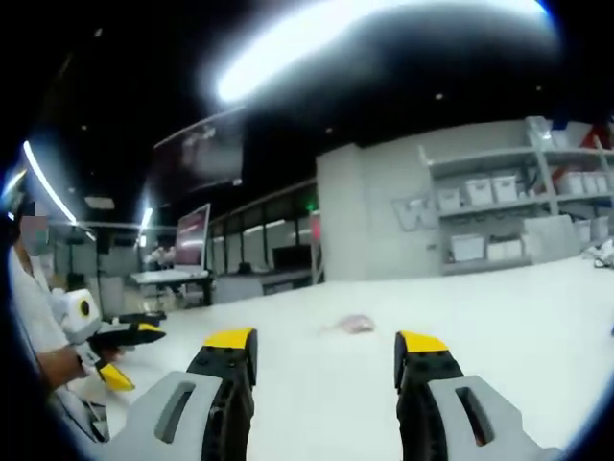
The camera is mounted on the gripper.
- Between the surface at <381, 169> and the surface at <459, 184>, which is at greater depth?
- It's the surface at <381, 169>.
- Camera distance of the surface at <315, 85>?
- Looks like 1.93 m.
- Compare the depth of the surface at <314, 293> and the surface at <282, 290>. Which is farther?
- That's the surface at <282, 290>.
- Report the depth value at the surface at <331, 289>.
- About 1.01 m.
